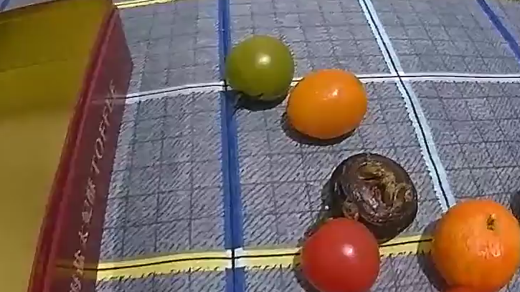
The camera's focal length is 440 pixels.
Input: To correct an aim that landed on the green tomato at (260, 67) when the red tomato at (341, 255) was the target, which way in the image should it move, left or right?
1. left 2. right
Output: 2. right
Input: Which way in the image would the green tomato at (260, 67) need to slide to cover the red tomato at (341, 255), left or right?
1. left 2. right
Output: 2. right
